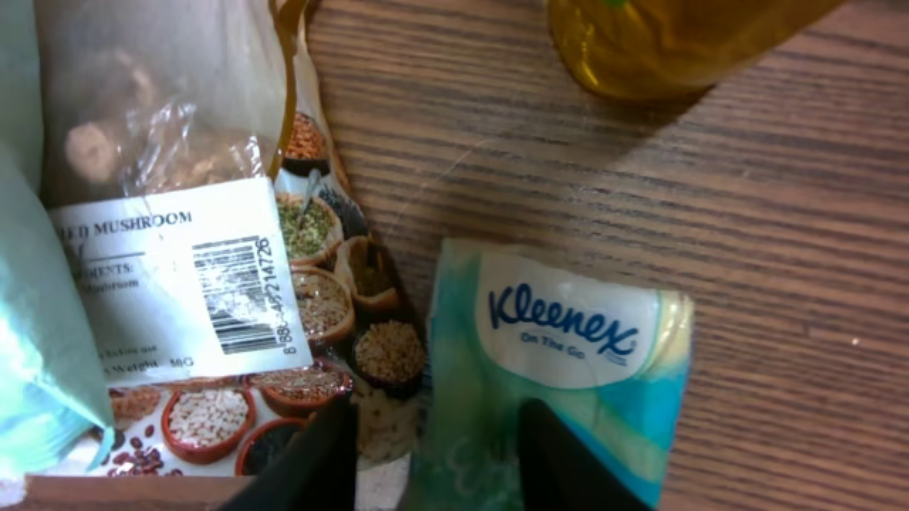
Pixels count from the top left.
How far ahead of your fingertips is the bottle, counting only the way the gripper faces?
2.0 cm.

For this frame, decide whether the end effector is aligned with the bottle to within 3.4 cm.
No.

